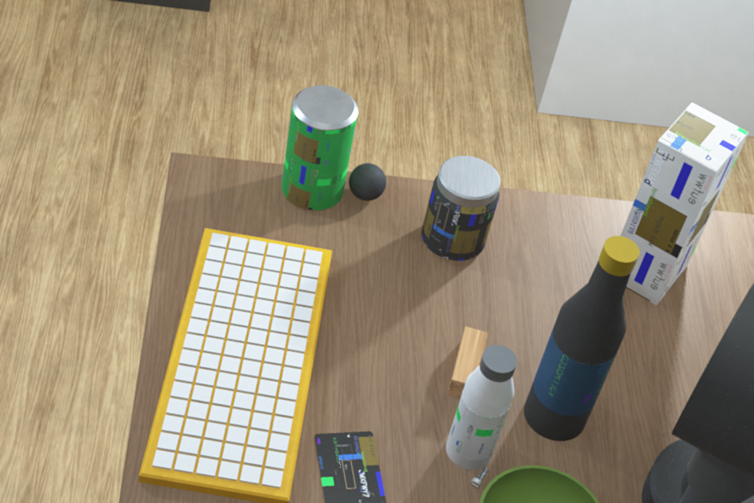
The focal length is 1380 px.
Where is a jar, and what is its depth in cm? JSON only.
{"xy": [461, 208], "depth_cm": 136.2}
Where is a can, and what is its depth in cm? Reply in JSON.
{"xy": [318, 147], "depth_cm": 136.8}
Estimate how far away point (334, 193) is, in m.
1.426
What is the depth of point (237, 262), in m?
1.350
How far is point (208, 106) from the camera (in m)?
2.468
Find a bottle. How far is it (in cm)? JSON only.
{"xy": [582, 346], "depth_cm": 118.4}
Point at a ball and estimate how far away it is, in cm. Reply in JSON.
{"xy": [367, 181], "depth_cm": 143.2}
